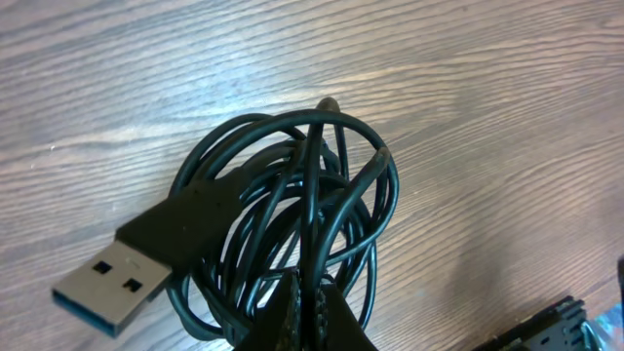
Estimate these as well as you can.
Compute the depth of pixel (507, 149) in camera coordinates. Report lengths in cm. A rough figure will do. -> 40 cm, roughly.
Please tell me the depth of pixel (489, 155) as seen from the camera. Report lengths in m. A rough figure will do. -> It's about 0.39 m away.
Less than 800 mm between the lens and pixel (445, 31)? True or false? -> True.
